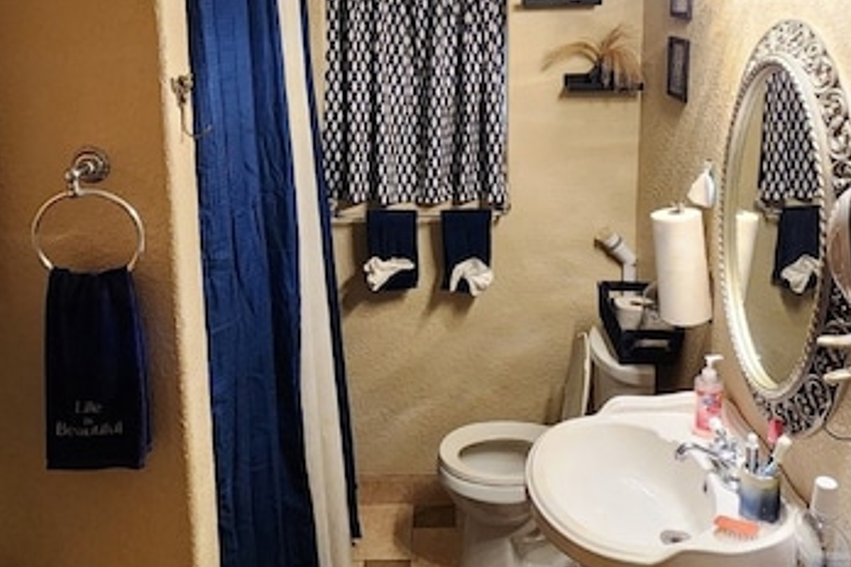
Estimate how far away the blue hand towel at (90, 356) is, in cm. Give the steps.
Edge pixels: (93, 271), (99, 471)
Physical size: about 30.8 cm
Size in the image = sqrt((99 - 93)^2 + (471 - 271)^2) = 200 px
Focal length: about 910 px
Depth = focal length * physical size / size in the image = 910 * 30.8 / 200 = 140.1 cm
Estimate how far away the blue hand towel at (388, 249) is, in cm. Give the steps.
Edge pixels: (389, 207), (389, 294)
Physical size: about 29.8 cm
Size in the image = 294 - 207 = 87 px
Depth = focal length * physical size / size in the image = 910 * 29.8 / 87 = 311.7 cm
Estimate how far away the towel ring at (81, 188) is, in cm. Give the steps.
Edge pixels: (93, 149), (49, 273)
Physical size: about 20.4 cm
Size in the image = sqrt((93 - 49)^2 + (273 - 149)^2) = 132 px
Depth = focal length * physical size / size in the image = 910 * 20.4 / 132 = 140.6 cm
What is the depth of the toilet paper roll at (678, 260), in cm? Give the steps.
Edge pixels: (676, 206), (687, 331)
Physical size: about 32.8 cm
Size in the image = sqrt((687 - 676)^2 + (331 - 206)^2) = 125 px
Depth = focal length * physical size / size in the image = 910 * 32.8 / 125 = 238.8 cm
